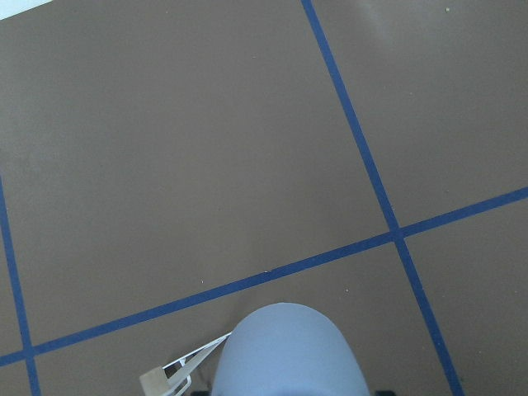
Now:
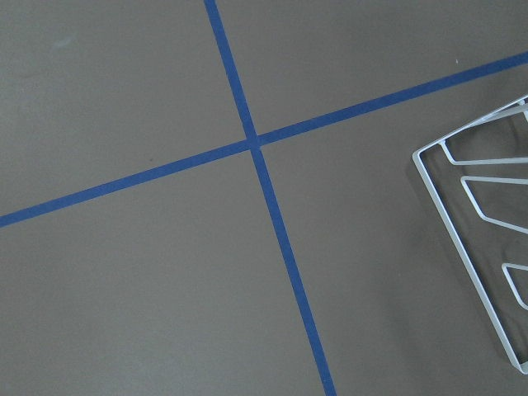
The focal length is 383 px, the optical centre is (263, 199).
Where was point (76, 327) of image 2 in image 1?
out of view
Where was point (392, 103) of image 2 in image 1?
[148, 318]
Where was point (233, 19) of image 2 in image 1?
[24, 243]
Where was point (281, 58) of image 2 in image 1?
[59, 277]
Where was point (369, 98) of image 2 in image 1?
[129, 313]
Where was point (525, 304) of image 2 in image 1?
out of view
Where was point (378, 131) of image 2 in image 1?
[135, 344]
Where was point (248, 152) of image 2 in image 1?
[25, 360]
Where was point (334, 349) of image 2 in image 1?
out of view
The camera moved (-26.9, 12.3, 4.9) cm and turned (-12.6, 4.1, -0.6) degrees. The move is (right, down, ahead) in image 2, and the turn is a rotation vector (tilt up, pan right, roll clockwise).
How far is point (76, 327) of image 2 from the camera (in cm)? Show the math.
In image 1: out of view, so can't triangulate
Depth ≈ 37.7 cm
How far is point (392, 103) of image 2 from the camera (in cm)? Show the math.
In image 1: (148, 318)
Lens distortion: small
Corrected for the turn = (148, 318) rotated by (12.6, -4.1, 0.6) degrees = (122, 231)
Shift in x = 122 − 392 = -270 px
Pixels from centre = 122 − 263 = -141 px
Depth = (focal length × move right − pixels from centre × move ahead) ÷ shift = (383 × (-26.9) − (-141) × 4.9) ÷ (-270) = (-10302.7 − (-690.9)) ÷ (-270) = -9611.8 ÷ (-270) = 35.6 cm
